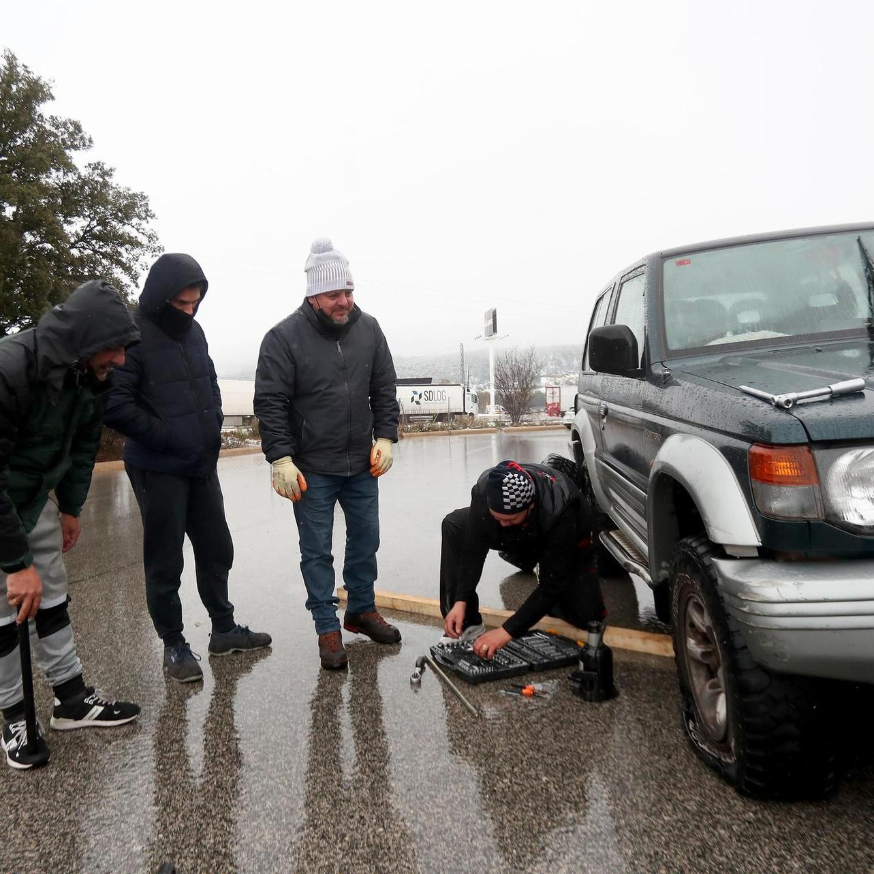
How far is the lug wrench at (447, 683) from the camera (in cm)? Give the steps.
Edges: (417, 659), (482, 714)
Real span across the view ≈ 39.0 cm
Apparent span = √((482 - 417)² + (714 - 659)²) = 85 px
Focal length ≈ 760 px
Distance = focal length · real span / apparent span = 760 · 39.0 / 85 = 348.7 cm
